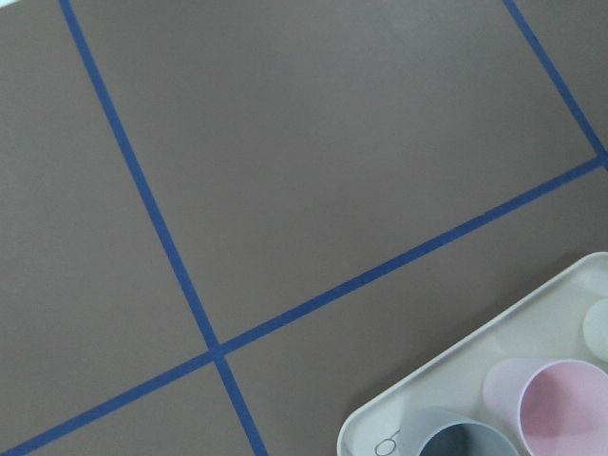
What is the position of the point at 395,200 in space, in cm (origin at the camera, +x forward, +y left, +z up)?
(40.6, -8.4, 2.7)

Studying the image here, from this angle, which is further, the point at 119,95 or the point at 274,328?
the point at 119,95

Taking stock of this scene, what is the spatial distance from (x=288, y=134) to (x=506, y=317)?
25.6 centimetres

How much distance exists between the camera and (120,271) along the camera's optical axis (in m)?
0.389

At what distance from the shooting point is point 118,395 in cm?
37.1

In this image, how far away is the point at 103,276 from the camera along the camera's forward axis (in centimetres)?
38.8

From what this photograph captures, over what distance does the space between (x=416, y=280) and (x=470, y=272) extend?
0.163 ft

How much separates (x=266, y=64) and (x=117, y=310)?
264mm

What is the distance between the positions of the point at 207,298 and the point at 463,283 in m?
0.227

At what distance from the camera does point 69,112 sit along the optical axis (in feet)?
1.346

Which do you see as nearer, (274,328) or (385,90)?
(274,328)

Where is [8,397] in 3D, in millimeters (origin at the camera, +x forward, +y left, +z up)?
(368, 249, -140)

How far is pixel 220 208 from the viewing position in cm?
40.0

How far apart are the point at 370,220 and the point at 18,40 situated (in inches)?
14.87

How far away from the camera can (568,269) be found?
38.7cm

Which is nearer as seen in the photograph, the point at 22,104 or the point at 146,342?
the point at 146,342

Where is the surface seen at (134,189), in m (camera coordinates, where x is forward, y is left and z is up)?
(0.401, 0.154, 0.037)

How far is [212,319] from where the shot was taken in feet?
1.259

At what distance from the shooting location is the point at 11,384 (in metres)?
0.370

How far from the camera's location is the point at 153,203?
1.309 ft

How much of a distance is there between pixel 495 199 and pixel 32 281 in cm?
42.1
